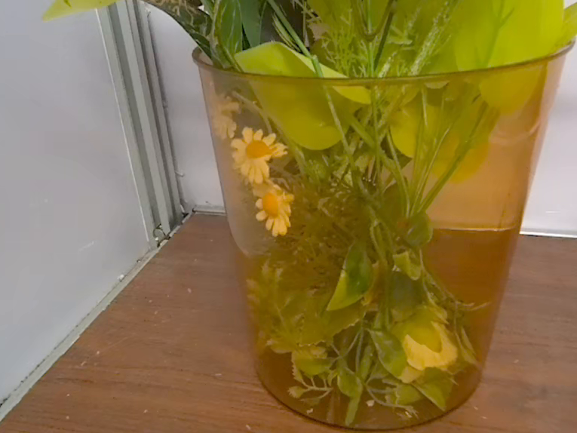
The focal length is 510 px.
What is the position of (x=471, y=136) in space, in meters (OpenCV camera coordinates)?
(0.071, -0.027, 0.203)

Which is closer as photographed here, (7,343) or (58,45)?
(7,343)

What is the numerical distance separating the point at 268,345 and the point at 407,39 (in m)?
0.154

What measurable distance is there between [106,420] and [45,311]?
133 millimetres

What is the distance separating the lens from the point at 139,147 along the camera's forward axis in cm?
49.4

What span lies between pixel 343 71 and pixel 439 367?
0.462ft

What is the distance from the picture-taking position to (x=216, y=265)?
16.72 inches

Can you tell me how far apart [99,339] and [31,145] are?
139 millimetres

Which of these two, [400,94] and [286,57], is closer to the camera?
[400,94]

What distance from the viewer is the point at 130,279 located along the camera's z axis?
0.418 metres

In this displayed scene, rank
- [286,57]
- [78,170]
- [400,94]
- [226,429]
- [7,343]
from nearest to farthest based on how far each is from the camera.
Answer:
[400,94] → [286,57] → [226,429] → [7,343] → [78,170]

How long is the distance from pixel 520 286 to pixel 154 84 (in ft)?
1.179

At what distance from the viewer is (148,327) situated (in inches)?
13.92

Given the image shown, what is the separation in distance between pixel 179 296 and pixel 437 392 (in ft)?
0.688

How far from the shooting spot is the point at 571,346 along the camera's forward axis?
1.005 feet

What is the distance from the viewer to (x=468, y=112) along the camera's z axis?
0.198 metres

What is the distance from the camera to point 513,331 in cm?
32.3

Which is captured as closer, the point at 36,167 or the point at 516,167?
the point at 516,167

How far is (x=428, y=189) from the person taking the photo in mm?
211

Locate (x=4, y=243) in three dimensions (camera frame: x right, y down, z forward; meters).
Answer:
(-0.192, 0.019, 0.347)

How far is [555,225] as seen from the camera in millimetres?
450

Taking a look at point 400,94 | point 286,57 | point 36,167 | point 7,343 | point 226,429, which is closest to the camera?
point 400,94

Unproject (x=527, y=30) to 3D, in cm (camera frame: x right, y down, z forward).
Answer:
(9.6, -6.8, 21.8)
